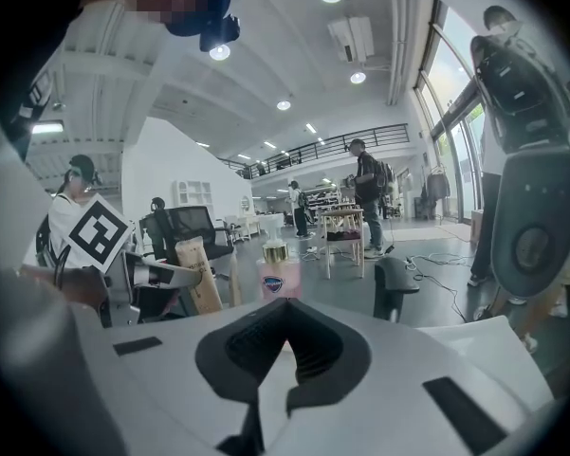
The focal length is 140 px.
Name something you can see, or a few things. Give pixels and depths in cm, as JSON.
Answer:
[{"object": "pale pink cup", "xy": [278, 277], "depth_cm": 20.5}, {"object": "tan box", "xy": [206, 292], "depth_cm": 21.3}]

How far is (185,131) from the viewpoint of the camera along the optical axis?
545.1cm

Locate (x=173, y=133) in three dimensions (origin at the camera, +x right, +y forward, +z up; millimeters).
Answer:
(-2974, 2829, 2499)

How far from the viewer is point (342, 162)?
4990 millimetres

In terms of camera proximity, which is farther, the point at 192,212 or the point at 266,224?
the point at 192,212

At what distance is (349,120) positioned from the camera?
4767 mm

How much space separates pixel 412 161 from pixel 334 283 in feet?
18.949

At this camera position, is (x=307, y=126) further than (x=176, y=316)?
Yes

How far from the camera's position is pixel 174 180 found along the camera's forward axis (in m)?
2.935

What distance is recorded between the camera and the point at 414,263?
1248 millimetres

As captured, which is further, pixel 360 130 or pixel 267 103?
pixel 267 103

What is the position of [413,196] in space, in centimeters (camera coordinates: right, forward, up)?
(460.1, 405.1, 113.4)

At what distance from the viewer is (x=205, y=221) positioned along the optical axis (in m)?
1.697

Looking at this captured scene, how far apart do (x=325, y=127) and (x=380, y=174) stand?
18.898 feet

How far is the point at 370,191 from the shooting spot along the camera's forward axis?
1.593m

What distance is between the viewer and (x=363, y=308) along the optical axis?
87.0cm

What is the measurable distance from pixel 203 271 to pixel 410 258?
6.739ft

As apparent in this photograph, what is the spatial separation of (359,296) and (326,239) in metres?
0.588
